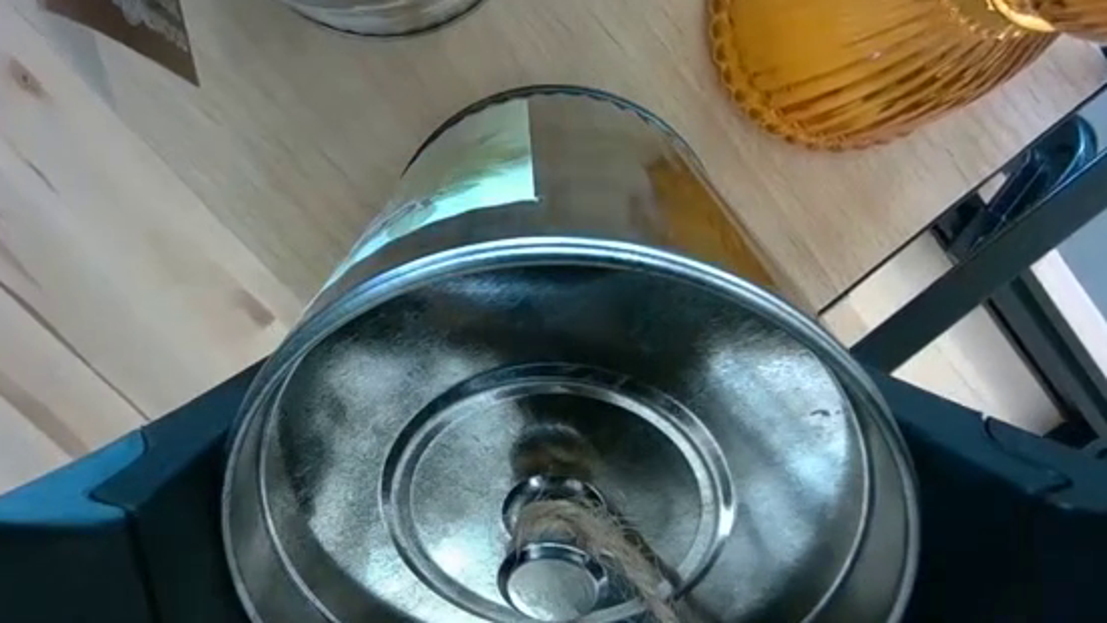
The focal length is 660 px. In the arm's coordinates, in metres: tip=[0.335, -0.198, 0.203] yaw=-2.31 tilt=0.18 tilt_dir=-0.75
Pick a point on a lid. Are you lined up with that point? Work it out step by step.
Lid: at (543, 368)
Where the gripper would land: (555, 379)
Gap right in the image ≈ -0.004 m
Gap up in the image ≈ 0.012 m
Image right, in the arm's axes = (cos(yaw), sin(yaw)) = (cos(-2.31), sin(-2.31)) = (-0.674, -0.739)
Image up, in the arm's axes = (-sin(yaw), cos(yaw)) = (0.739, -0.674)
Move = gap right × image right + gap up × image up = -0.004 × (-0.674, -0.739) + 0.012 × (0.739, -0.674) = (0.012, -0.005) m
Goal = tip + move = (0.335, -0.198) + (0.012, -0.005) = (0.347, -0.203) m
Distance to move = √(0.012² + (-0.005)²) = 0.013 m
Lined up (within 0.02 m)? 0.013 < 0.02, so yes
